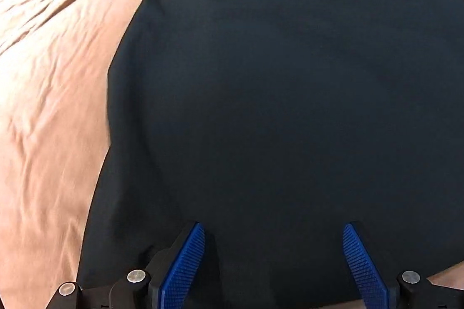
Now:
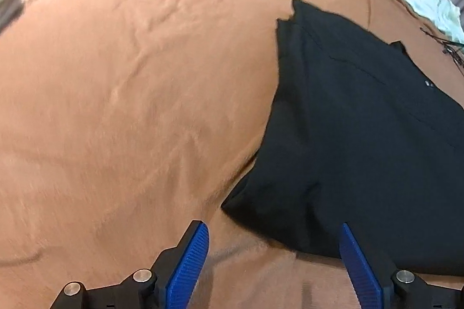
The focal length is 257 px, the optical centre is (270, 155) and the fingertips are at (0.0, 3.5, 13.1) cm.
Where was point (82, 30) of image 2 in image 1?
out of view
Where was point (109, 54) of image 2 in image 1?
[11, 178]
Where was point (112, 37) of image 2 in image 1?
[9, 159]
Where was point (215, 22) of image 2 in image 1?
[80, 79]
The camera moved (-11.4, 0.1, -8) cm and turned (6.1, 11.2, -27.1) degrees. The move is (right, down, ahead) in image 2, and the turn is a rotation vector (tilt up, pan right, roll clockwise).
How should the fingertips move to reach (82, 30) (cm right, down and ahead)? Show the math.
In image 1: out of view, so can't triangulate
Depth ≈ 18.0 cm
Right of the camera ≈ -18.6 cm
Down from the camera ≈ -12.4 cm
From the fingertips = (right, down, depth) - fingertips = (-18.6, -12.4, 18.0) - (0.0, 3.5, 13.1) = (-18.6, -15.9, 4.9) cm
Between the fingers? no
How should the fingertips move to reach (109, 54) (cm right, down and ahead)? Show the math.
In image 1: (11, 178)
Lens distortion: too large to triangulate
Depth ≈ 18.2 cm
Right of the camera ≈ -14.3 cm
Down from the camera ≈ -9.0 cm
From the fingertips = (right, down, depth) - fingertips = (-14.3, -9.0, 18.2) - (0.0, 3.5, 13.1) = (-14.3, -12.5, 5.1) cm
Between the fingers? no
